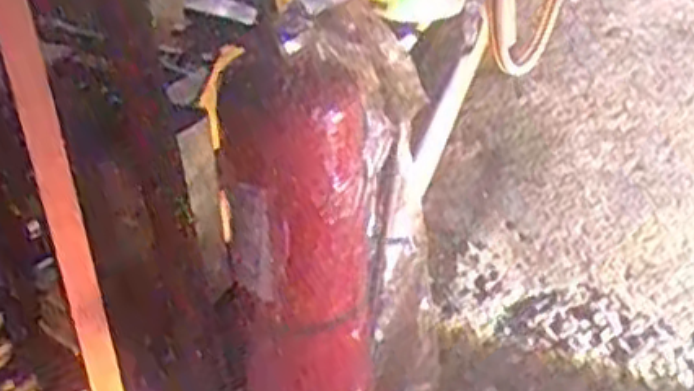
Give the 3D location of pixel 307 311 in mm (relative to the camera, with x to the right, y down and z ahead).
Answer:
(-44, 128, 1121)

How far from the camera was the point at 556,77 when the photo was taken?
213.8 cm

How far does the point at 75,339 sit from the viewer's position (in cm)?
94.1

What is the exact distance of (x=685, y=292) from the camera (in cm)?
141.0

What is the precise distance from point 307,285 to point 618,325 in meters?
0.476

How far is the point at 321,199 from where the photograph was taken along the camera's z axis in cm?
103.6

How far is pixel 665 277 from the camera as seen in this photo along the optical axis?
1.448m

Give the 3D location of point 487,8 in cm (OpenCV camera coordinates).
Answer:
(30.3, -40.1, 221.7)

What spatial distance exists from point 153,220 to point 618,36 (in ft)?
5.277

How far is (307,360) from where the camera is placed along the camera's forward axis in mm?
1145

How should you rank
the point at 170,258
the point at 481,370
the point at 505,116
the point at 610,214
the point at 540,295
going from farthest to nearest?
the point at 505,116
the point at 610,214
the point at 540,295
the point at 481,370
the point at 170,258

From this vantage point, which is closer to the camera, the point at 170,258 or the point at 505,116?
the point at 170,258

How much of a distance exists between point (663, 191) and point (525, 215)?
24.5cm

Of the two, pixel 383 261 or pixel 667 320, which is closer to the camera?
pixel 383 261

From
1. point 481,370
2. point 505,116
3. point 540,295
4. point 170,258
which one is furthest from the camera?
point 505,116

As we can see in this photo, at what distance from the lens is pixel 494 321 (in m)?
1.356

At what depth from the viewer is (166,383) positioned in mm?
1142

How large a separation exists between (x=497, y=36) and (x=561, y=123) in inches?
13.67

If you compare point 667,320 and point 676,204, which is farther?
point 676,204

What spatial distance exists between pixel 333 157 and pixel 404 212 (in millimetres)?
175

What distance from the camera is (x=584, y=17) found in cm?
243.8

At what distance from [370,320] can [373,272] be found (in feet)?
0.181

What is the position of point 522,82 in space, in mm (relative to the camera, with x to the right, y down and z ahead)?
(361, -233, 2120)
